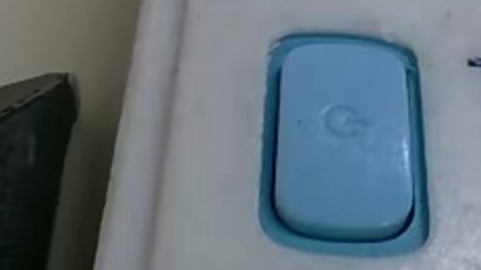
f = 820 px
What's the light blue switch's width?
0.012 meters
